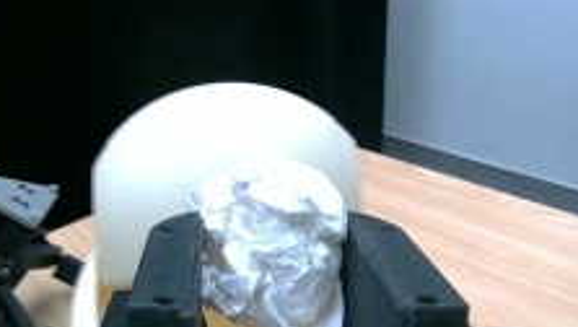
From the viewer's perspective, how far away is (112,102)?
1.144 m

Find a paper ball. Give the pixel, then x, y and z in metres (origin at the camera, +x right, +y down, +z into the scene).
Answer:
(270, 247), at (-0.003, 0.014, 0.092)

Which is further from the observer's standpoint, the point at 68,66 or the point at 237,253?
the point at 68,66

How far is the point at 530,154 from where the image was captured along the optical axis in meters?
1.697

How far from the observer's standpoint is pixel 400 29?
73.48 inches

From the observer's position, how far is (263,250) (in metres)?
0.092

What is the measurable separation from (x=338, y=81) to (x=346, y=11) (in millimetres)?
187

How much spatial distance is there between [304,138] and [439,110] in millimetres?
1743

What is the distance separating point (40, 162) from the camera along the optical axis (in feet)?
3.450

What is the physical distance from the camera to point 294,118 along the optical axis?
0.623 feet

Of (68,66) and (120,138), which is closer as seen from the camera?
(120,138)

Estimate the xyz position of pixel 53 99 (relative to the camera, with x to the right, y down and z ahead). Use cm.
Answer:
(-44.9, -12.2, 104.5)

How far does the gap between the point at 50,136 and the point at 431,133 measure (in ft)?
4.106

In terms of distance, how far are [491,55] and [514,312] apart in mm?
1388

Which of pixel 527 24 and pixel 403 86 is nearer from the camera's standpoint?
pixel 527 24

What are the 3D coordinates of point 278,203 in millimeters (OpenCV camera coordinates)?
(-2, 7, 95)

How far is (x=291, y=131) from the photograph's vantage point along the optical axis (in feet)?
0.613

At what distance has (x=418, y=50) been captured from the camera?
1844 millimetres
